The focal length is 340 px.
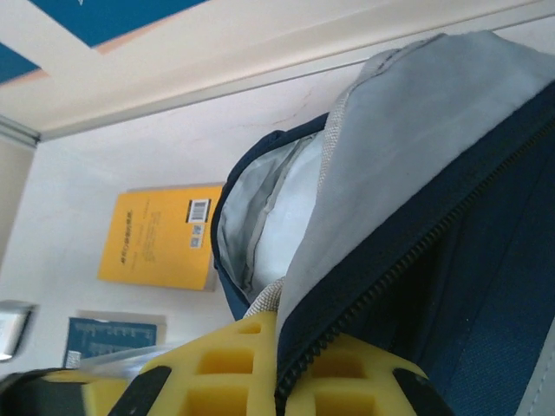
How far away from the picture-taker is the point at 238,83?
0.533 m

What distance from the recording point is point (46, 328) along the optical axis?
563mm

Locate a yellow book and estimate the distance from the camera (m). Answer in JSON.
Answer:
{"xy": [159, 236], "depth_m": 0.492}

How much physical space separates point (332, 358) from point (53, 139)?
2.791 feet

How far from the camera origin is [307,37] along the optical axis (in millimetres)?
458

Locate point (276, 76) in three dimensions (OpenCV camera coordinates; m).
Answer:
(0.001, -0.194, 0.503)

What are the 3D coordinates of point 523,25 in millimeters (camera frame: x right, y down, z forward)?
(278, -205, 379)

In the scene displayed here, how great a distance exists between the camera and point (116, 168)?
605mm

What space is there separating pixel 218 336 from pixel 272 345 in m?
0.013

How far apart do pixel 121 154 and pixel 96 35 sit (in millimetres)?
197

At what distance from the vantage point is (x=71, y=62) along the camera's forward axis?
0.545 m

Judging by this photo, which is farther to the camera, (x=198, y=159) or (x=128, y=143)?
(x=128, y=143)

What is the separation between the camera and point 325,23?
435 mm

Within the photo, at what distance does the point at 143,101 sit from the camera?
2.051ft

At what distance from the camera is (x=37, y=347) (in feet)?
1.831

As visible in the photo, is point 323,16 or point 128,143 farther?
point 128,143

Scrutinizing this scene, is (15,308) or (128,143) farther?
(128,143)

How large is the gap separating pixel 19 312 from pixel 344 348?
29.3 cm
